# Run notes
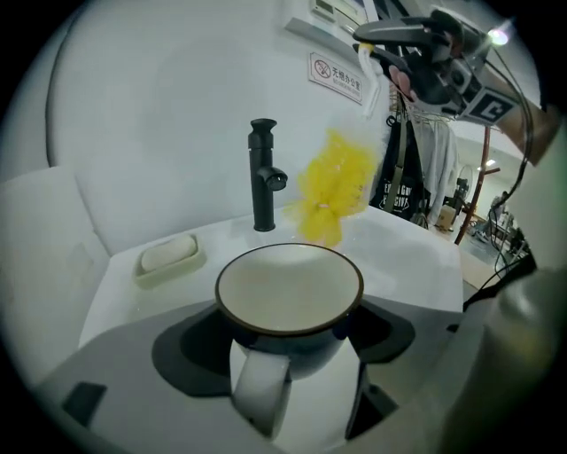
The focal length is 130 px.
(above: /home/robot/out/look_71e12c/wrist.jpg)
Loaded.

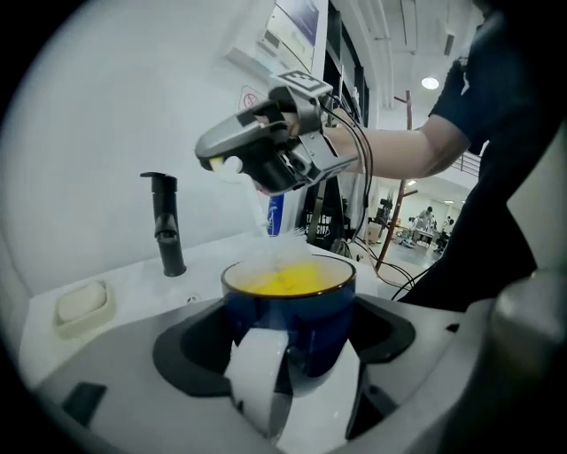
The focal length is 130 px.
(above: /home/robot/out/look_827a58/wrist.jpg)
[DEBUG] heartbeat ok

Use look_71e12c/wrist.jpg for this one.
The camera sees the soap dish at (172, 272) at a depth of 15.7 cm.
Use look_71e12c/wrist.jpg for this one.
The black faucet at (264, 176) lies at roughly 16.3 cm from the camera.
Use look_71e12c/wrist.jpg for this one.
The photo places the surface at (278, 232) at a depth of 26.6 cm.
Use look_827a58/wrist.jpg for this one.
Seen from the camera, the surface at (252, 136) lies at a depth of 12.4 cm.
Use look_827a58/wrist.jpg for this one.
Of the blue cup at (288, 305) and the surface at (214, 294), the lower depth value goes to the blue cup at (288, 305).
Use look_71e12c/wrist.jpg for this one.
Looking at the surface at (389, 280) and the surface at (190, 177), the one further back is the surface at (190, 177).
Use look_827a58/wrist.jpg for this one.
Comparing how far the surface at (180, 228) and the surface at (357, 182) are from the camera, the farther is the surface at (357, 182).
